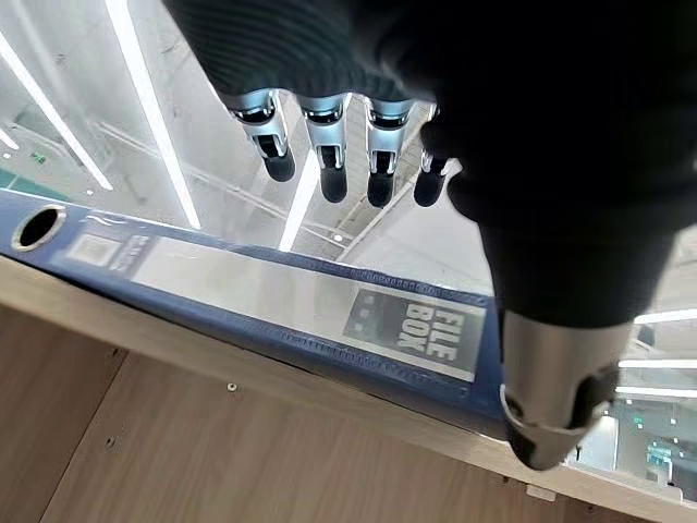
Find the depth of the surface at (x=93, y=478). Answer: around 31.5 cm
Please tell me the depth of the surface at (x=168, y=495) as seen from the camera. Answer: around 33.0 cm
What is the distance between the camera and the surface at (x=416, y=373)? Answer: around 12.2 cm
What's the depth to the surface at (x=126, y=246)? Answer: around 16.6 cm
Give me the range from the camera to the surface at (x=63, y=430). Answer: around 30.0 cm
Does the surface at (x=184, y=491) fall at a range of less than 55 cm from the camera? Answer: yes
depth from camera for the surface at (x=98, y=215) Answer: around 17.6 cm
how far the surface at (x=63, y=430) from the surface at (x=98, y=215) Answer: around 24.3 cm
